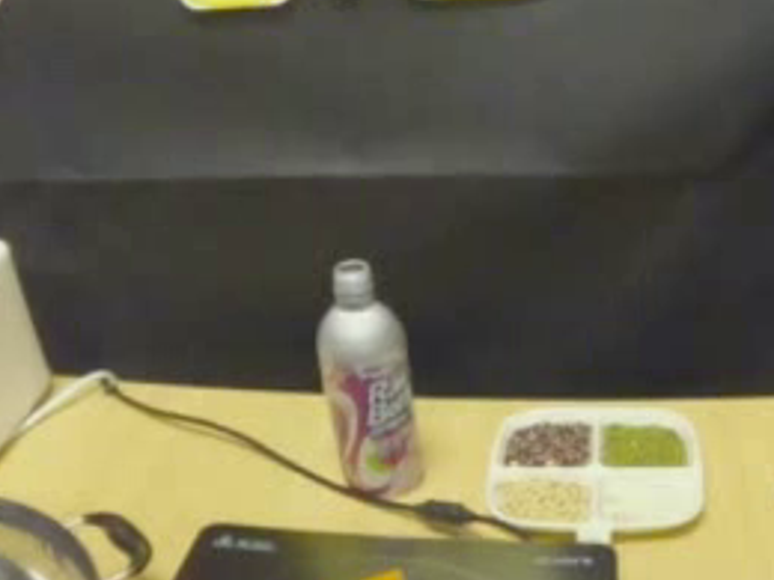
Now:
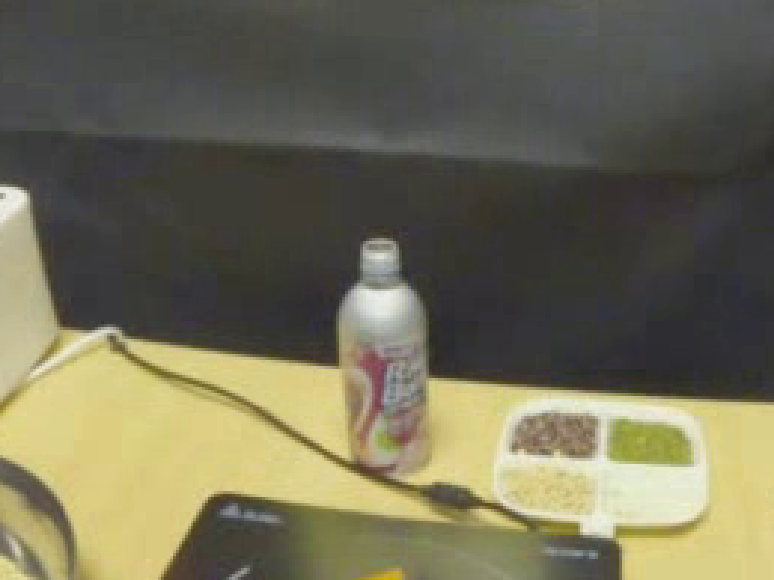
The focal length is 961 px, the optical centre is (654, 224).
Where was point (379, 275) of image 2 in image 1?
[353, 296]
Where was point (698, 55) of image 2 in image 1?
[660, 53]
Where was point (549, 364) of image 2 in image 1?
[539, 375]
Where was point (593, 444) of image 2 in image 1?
[587, 452]
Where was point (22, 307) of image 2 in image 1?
[12, 357]
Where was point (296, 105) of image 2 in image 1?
[266, 134]
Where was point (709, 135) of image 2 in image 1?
[680, 133]
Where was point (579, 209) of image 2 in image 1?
[556, 217]
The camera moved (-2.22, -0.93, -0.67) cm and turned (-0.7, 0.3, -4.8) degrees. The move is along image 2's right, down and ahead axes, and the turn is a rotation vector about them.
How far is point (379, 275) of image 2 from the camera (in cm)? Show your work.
Match in image 1: (353, 296)
Lens distortion: too large to triangulate
Depth by eye ≈ 63.7 cm
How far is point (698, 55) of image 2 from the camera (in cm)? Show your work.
Match in image 1: (660, 53)
Lens distortion: too large to triangulate
Depth by eye ≈ 82.9 cm
